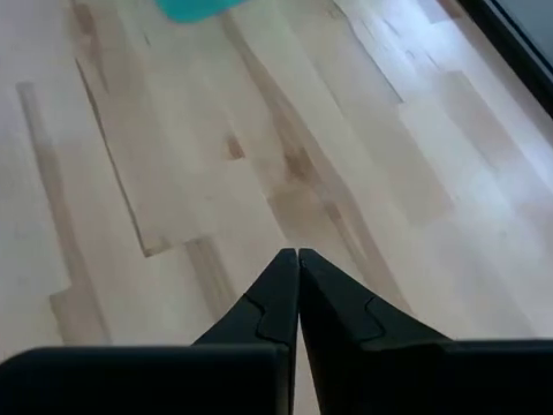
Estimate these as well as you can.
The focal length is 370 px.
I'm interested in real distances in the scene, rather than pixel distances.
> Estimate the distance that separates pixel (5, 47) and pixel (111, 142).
I get 114 mm.
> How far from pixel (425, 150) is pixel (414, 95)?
Best guess: 54 mm.
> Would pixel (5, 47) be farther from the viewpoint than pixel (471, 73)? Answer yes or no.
no
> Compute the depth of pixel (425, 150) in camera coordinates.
299 mm from the camera.
